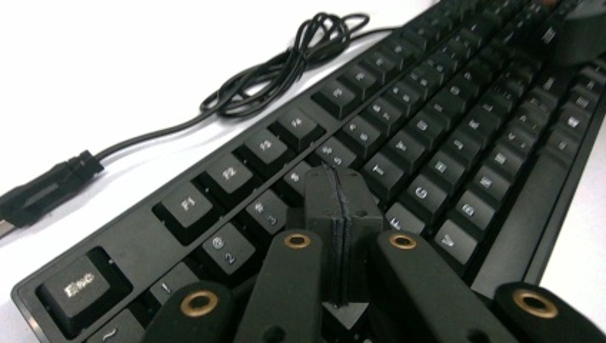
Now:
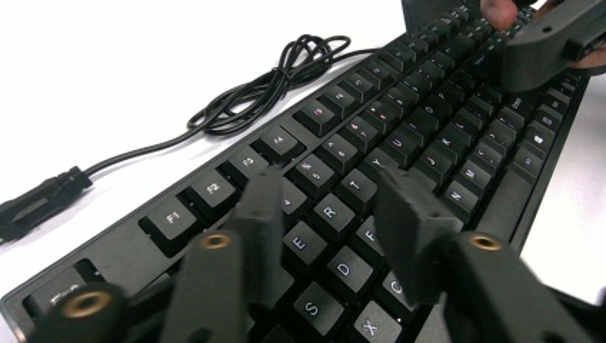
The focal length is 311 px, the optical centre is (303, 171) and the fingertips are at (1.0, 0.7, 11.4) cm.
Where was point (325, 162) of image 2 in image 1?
[346, 145]
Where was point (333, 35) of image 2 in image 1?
[351, 12]
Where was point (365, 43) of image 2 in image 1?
[384, 21]
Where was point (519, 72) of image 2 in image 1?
[575, 45]
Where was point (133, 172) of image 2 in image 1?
[145, 156]
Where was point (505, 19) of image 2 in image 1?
out of view
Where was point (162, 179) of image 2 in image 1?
[174, 164]
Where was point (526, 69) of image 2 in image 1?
[582, 43]
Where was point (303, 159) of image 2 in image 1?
[323, 142]
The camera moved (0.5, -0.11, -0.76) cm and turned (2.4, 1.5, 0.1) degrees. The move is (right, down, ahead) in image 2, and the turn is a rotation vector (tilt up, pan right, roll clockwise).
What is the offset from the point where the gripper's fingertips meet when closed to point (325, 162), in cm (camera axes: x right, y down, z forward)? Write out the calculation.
Match in image 1: (346, 145)
Lens distortion: small
With the camera's turn undone = (346, 145) rotated by (-2.4, -1.5, -0.1) degrees = (338, 158)
Disparity in x = 338 - 325 = 13 px
Pixels from centre = 338 - 303 = 35 px
Depth = (focal length * move right - pixels from centre * move ahead) / disparity = (311 * 0.5 - 35 * (-0.76)) / 13 = (155.5 - (-26.6)) / 13 = 182.1 / 13 = 14.0 cm
Right of the camera = (x - centre x) * depth / focal length = (325 - 303) * 14.0 / 311 = 1.0 cm
Down from the camera = (y - centre y) * depth / focal length = (162 - 171) * 14.0 / 311 = -0.4 cm
From the fingertips = (right, down, depth) - fingertips = (1.0, -0.4, 14.0) - (1.0, 0.7, 11.4) = (0.0, -1.1, 2.6) cm
Between the fingers? no
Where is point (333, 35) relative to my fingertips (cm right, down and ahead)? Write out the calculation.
Match in image 1: (351, 12)
Lens distortion: small
With the camera's turn undone = (351, 12) rotated by (-2.4, -1.5, -0.1) degrees = (342, 29)
Disparity in x = 342 - 333 = 9 px, too small to triangulate
Depth by eye: about 24.8 cm
Right of the camera: about 2.5 cm
Down from the camera: about -11.0 cm
From the fingertips = (right, down, depth) - fingertips = (2.5, -11.0, 24.8) - (1.0, 0.7, 11.4) = (1.5, -11.7, 13.4) cm
Between the fingers? no
